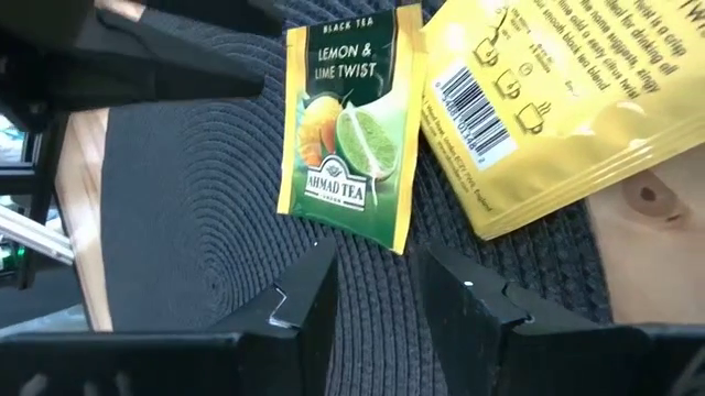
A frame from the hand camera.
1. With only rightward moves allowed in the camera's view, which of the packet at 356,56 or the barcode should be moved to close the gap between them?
The packet
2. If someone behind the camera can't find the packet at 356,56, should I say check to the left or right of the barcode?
Left
